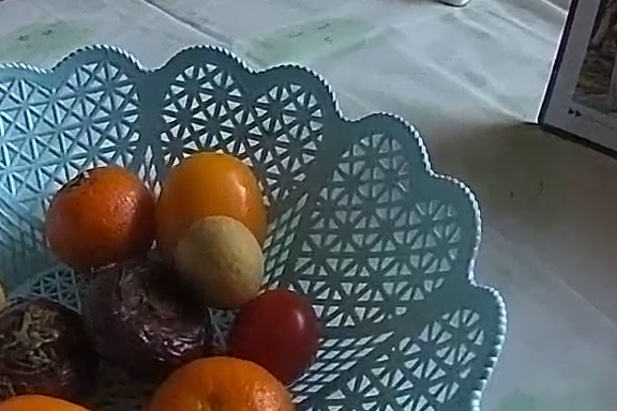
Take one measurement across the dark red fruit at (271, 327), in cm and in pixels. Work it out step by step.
Actual span ≈ 2.6 cm
Opposite edges: (237, 309), (316, 352)
Apparent span = √((316 − 237)² + (352 − 309)²) = 90 px
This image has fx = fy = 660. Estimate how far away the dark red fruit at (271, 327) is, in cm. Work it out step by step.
Depth = focal length × actual span ÷ apparent span = 660 × 2.6 ÷ 90 = 19.1 cm
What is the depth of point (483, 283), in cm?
23.5
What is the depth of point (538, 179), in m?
0.282
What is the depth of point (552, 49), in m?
0.377
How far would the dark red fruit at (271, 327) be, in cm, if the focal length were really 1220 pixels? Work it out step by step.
Depth = focal length × actual span ÷ apparent span = 1220 × 2.6 ÷ 90 = 35.2 cm
